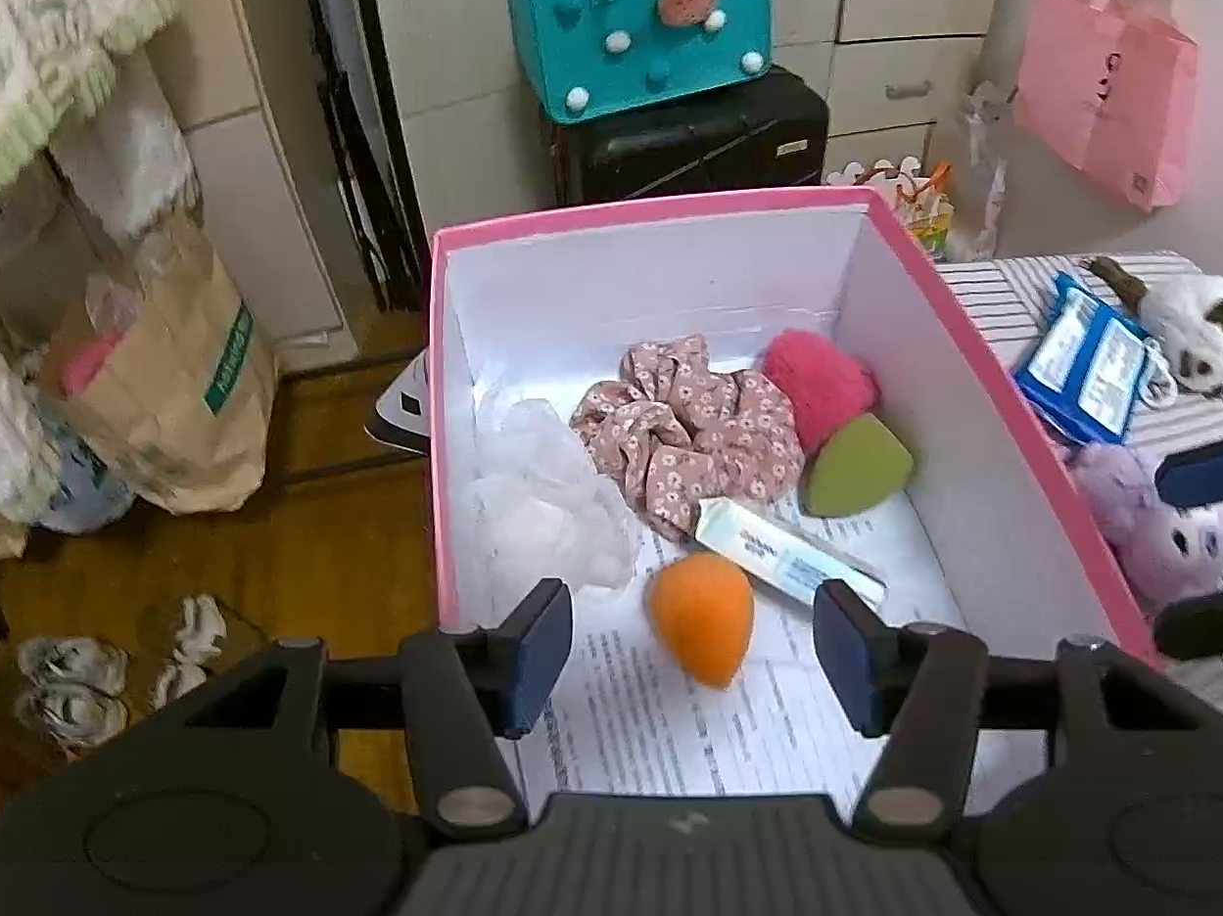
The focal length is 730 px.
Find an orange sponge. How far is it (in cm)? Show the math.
Pixel: (703, 596)
Opposite edges: (664, 570), (746, 652)
Size in pixels = √((746 − 664)² + (652 − 570)²) = 116 px
True size ≈ 4.4 cm
Distance = focal length × true size / size in pixels = 730 × 4.4 / 116 = 27.7 cm
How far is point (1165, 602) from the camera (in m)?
0.283
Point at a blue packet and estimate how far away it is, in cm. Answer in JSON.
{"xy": [1089, 370], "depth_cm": 38.0}
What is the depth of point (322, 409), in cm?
116.1
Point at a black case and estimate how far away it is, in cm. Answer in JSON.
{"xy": [757, 132], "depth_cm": 82.8}
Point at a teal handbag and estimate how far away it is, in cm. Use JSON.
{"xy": [637, 13], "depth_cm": 69.8}
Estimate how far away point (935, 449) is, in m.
0.302
